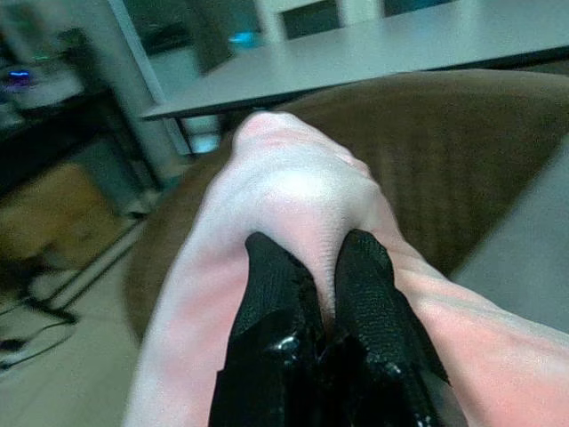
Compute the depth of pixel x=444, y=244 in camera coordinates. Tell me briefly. Its depth is about 54.8 centimetres.
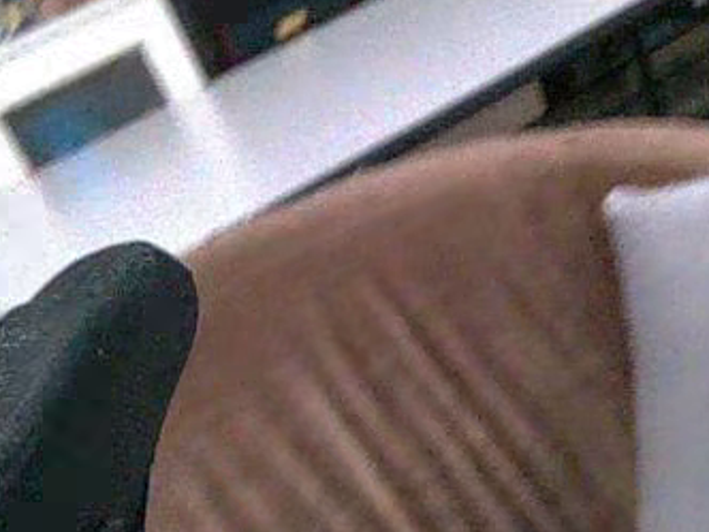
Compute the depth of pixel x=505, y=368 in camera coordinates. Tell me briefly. Its depth is about 60.5 centimetres.
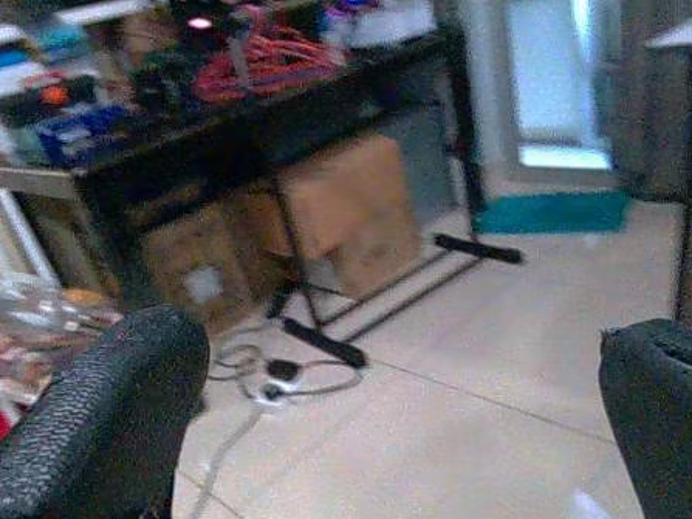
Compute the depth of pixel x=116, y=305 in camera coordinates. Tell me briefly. Its depth is about 146.2 centimetres.
